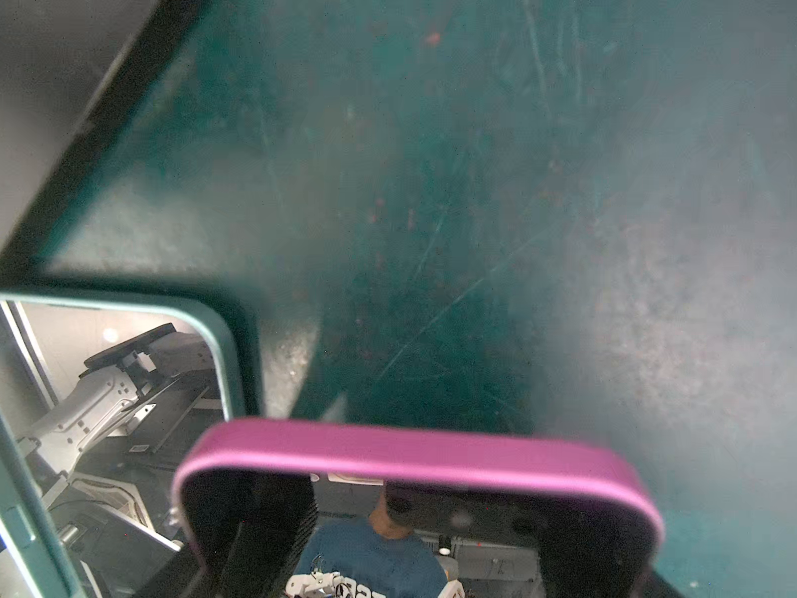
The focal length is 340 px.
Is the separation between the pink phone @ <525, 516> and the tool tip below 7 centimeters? Yes.
